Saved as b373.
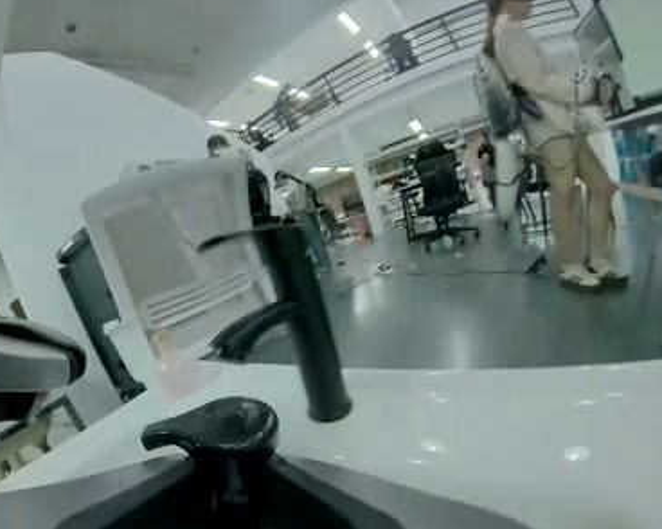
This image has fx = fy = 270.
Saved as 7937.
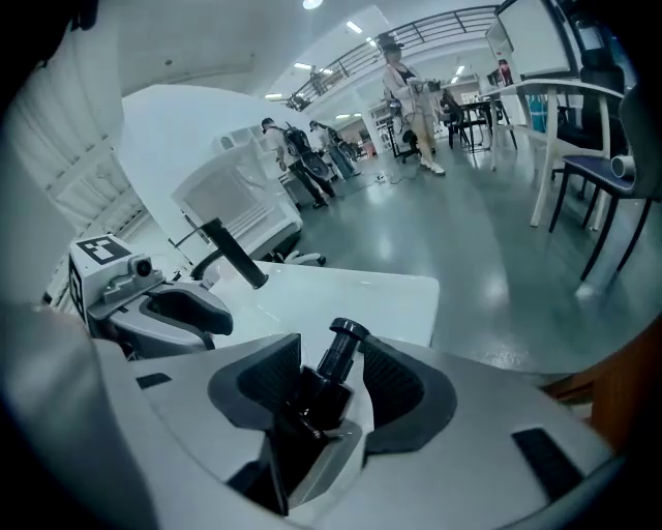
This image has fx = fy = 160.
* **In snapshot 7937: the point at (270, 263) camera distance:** 40 cm
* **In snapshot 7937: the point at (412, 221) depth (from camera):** 110 cm
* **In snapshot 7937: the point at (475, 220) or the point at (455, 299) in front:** the point at (455, 299)
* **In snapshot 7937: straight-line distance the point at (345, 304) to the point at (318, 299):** 5 cm
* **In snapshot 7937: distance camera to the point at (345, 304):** 20 cm
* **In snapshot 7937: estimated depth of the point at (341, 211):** 191 cm
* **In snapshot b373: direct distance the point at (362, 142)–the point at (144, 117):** 494 cm
